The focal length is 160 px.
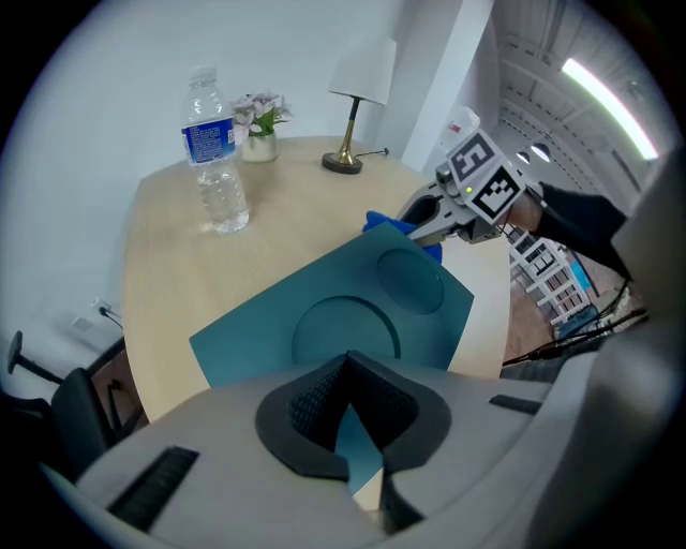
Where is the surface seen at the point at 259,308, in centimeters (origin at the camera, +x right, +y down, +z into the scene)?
(-6.2, 2.7, 11.1)

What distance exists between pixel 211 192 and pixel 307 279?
189 mm

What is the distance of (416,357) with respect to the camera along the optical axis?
0.11m

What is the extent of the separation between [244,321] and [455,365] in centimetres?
25.6

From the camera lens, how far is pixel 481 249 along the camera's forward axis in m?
0.38

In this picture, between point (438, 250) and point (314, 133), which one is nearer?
point (438, 250)

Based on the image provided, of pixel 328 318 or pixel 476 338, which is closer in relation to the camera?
pixel 328 318

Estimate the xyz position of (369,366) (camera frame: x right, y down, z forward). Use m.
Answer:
(0.014, 0.051, 0.080)

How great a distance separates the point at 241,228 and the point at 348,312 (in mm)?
230

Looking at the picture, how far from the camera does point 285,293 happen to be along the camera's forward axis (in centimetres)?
12.2

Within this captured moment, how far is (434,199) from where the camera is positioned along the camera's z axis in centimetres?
22.1

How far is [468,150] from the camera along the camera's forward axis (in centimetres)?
14.4

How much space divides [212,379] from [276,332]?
0.05 metres

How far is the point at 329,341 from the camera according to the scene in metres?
0.11

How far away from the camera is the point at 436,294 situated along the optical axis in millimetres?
157

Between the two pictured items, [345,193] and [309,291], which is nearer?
[309,291]

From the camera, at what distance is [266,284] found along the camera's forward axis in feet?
0.64
